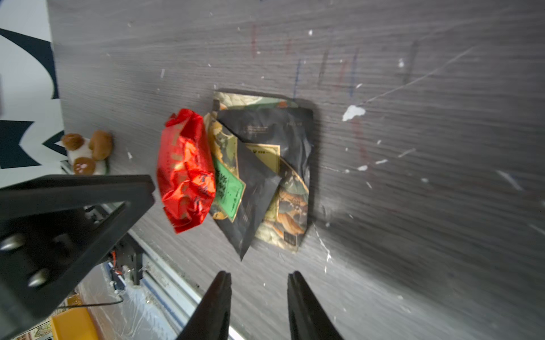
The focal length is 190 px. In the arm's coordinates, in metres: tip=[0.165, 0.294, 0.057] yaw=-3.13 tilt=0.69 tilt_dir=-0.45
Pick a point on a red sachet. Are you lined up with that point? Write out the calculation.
Red sachet: at (186, 182)
Spot straight below the gripper: (303, 242)
Gap right in the picture ≈ -0.075 m
Gap up in the picture ≈ 0.035 m
Picture right, in the arm's axes = (cos(yaw), sin(yaw)) = (cos(-3.13), sin(-3.13)) = (-1.000, -0.012)
Picture up, in the arm's axes = (-sin(yaw), cos(yaw)) = (0.012, -1.000)
Move = gap right · picture right + gap up · picture up = -0.075 · (-1.000, -0.012) + 0.035 · (0.012, -1.000) = (0.075, -0.034) m
Goal = tip + move = (0.165, 0.294) + (0.075, -0.034) = (0.240, 0.260) m
Length of the move = √(0.075² + (-0.034)²) = 0.082 m
Lined up (within 0.02 m)? 0.082 ≥ 0.02, so no
